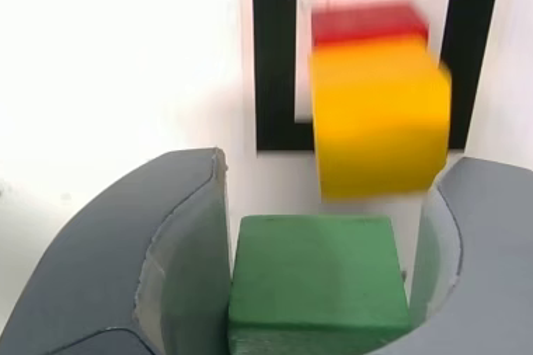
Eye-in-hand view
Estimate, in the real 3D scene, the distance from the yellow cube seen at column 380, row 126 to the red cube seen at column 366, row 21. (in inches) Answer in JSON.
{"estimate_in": 2.3}
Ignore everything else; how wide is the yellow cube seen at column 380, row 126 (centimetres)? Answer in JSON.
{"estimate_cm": 3.9}
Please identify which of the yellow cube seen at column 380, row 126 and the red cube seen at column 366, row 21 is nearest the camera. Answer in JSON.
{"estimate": "yellow cube"}
